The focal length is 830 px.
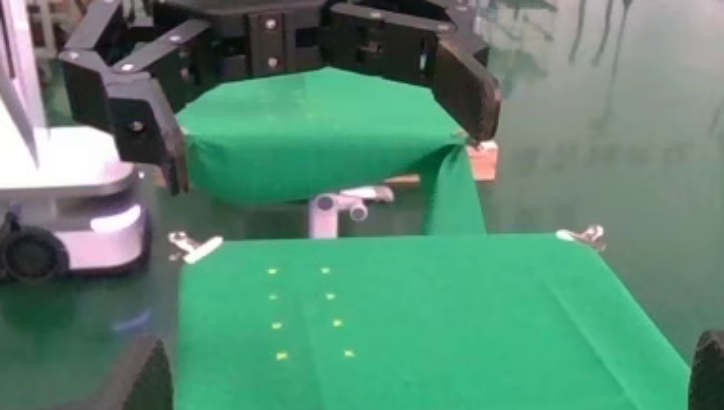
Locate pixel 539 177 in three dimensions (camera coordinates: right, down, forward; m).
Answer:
(0.579, -0.084, 2.716)

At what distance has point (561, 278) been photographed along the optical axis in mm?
1056

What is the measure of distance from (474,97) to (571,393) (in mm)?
632

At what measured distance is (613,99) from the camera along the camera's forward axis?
332.7cm

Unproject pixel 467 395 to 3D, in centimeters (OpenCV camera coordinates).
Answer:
(11.1, 20.1, 85.2)

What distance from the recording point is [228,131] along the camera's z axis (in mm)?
1540

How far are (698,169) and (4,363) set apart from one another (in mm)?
2174

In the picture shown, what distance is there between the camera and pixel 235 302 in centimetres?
102.0

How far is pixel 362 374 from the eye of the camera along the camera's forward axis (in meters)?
0.886

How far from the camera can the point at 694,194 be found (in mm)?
2599

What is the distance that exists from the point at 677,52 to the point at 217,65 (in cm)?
386.6

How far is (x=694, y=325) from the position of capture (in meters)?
1.983

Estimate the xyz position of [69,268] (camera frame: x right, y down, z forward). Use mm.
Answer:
(-729, 162, 2072)

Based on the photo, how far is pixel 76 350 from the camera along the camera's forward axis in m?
1.792

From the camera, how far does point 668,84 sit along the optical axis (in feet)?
11.380

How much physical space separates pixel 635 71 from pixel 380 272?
2.843 metres
